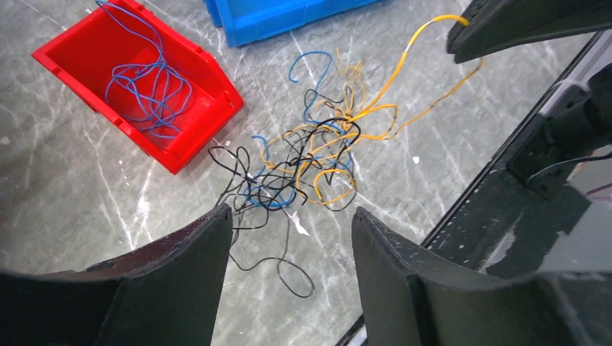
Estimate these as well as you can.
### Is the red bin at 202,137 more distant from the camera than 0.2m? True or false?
true

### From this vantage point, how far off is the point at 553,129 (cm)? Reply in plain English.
Measured from the camera, the point at 553,129 is 41.6cm away.

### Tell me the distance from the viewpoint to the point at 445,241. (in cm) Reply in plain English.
The distance between the lens and the point at 445,241 is 37.8cm.

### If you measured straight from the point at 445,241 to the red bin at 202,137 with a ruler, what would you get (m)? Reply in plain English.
The estimated distance from the red bin at 202,137 to the point at 445,241 is 0.315m.

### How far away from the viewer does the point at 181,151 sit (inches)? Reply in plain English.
In this image, the depth of the point at 181,151 is roughly 13.4in.

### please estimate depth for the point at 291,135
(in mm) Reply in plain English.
The z-distance from the camera to the point at 291,135 is 402mm.

